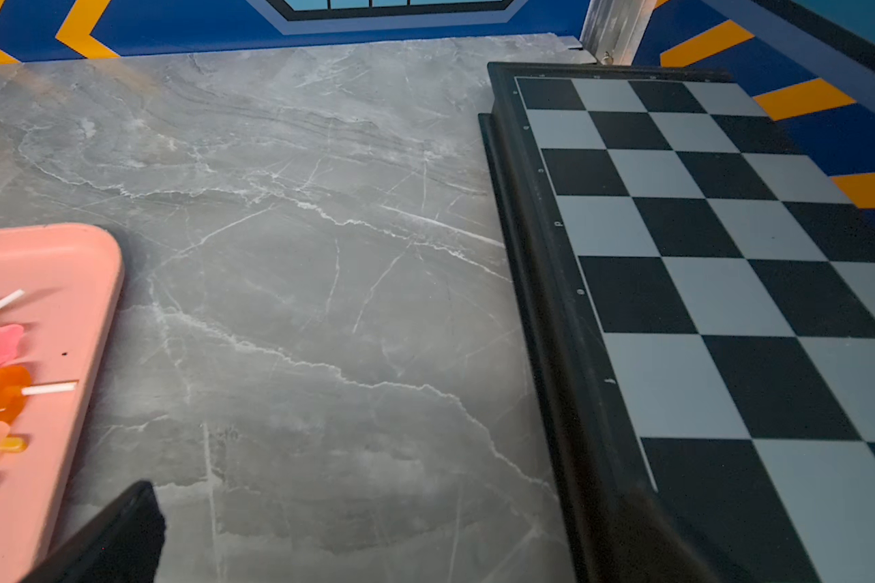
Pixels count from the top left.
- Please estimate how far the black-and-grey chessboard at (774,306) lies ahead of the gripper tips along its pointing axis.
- 86 mm
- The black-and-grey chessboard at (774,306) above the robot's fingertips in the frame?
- yes
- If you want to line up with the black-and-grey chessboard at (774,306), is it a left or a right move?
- right
